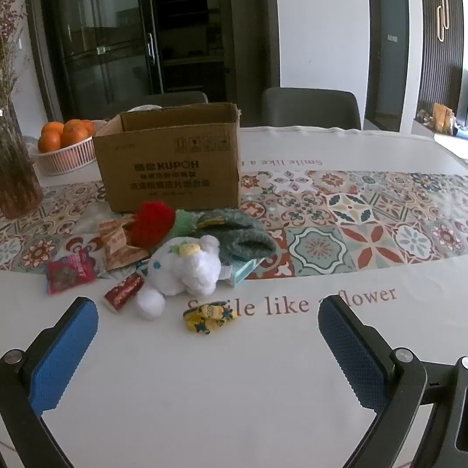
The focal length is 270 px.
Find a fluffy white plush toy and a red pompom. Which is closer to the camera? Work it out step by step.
Fluffy white plush toy: at (186, 263), depth ≈ 28.7 cm
Red pompom: at (155, 217), depth ≈ 36.7 cm
Comparison: 28.7 < 36.7
Closer to the camera: fluffy white plush toy
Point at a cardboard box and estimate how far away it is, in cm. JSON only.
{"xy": [177, 156], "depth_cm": 40.6}
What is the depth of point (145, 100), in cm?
82.4
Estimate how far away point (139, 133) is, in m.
0.386
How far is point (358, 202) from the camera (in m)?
0.457
